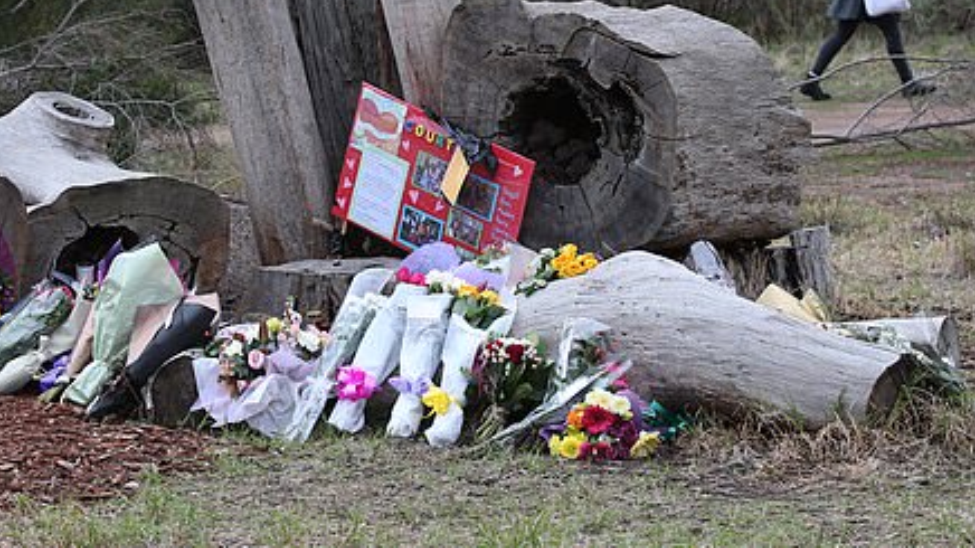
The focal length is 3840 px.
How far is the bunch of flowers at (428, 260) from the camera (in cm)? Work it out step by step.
Edges: (394, 277), (458, 251)
Real size ≈ 22.8 cm
Size in the image = √((458 - 394)² + (277 - 251)²) = 69 px
Depth = focal length · real size / size in the image = 3840 · 22.8 / 69 = 1268.9 cm
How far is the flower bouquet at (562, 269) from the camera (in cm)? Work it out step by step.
Edges: (517, 291), (601, 259)
Real size ≈ 29.0 cm
Size in the image = √((601 - 517)² + (291 - 259)²) = 90 px
Depth = focal length · real size / size in the image = 3840 · 29.0 / 90 = 1237.3 cm
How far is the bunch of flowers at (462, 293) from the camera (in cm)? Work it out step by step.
Edges: (430, 272), (490, 327)
Real size ≈ 25.0 cm
Size in the image = √((490 - 430)² + (327 - 272)²) = 81 px
Depth = focal length · real size / size in the image = 3840 · 25.0 / 81 = 1185.2 cm
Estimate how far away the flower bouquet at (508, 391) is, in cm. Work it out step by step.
Edges: (490, 335), (490, 435)
Real size ≈ 28.6 cm
Size in the image = 435 - 335 = 100 px
Depth = focal length · real size / size in the image = 3840 · 28.6 / 100 = 1098.2 cm
